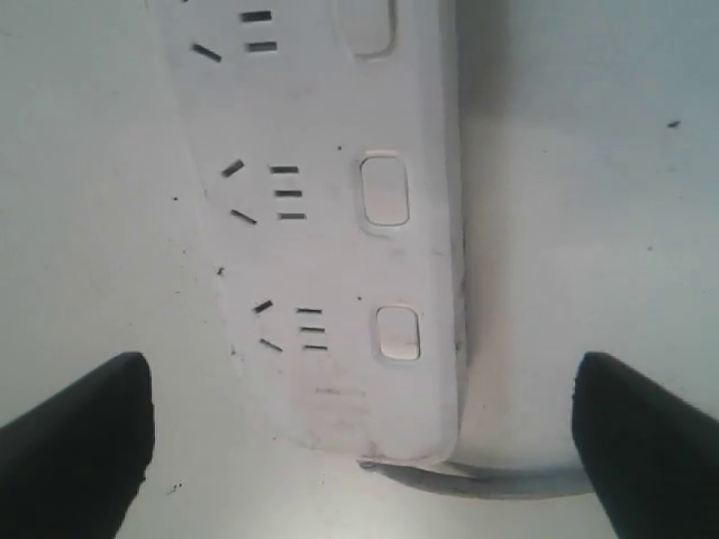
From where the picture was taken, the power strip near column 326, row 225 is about 14.0 cm away.
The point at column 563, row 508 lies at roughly 19.9 cm from the camera.
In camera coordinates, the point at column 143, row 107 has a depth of 17.7 cm.
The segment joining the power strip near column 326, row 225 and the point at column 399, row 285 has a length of 2.5 cm.
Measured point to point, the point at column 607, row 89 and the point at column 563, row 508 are 14.6 cm apart.
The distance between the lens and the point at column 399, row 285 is 14.3 cm.
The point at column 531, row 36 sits 13.7 cm from the camera.
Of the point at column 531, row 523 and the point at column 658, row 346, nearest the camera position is the point at column 658, row 346.
